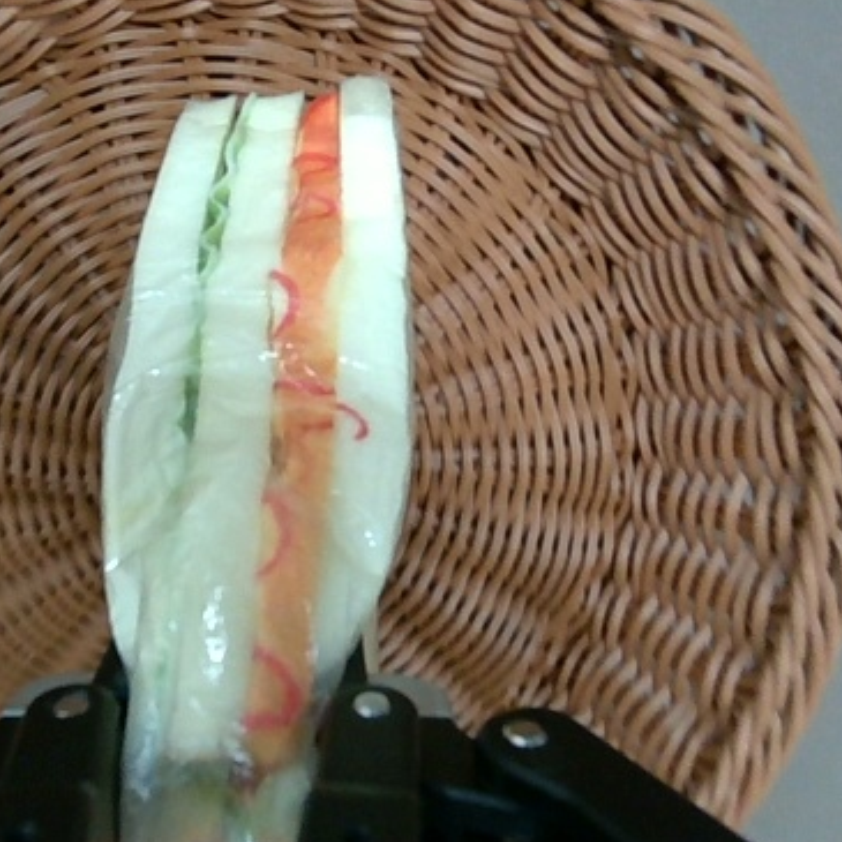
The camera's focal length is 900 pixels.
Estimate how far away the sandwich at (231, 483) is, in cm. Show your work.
Real span ≈ 4.9 cm
Edges: (102, 483), (409, 483)
Apparent span = 409 - 102 = 307 px
Distance = focal length · real span / apparent span = 900 · 4.9 / 307 = 14.4 cm
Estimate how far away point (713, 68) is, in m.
0.18
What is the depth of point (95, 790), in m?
0.10
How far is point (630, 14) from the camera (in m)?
0.18
